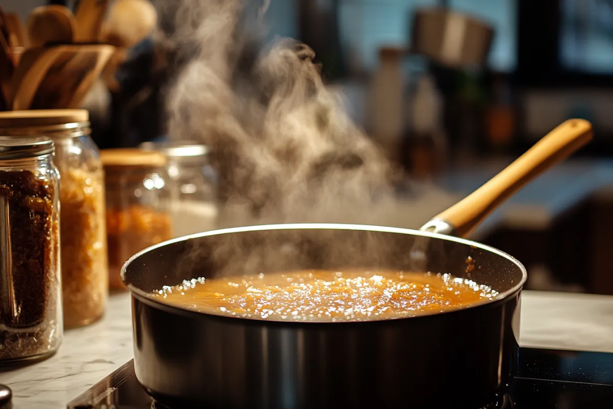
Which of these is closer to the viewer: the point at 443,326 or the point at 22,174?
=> the point at 443,326
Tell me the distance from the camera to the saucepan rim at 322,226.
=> 73 centimetres
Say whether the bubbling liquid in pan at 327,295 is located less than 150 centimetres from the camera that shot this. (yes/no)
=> yes
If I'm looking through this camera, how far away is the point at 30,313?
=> 66 centimetres
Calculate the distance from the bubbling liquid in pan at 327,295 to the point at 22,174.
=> 19 centimetres
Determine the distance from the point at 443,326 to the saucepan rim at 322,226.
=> 20 centimetres
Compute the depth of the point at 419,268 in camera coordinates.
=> 74 centimetres
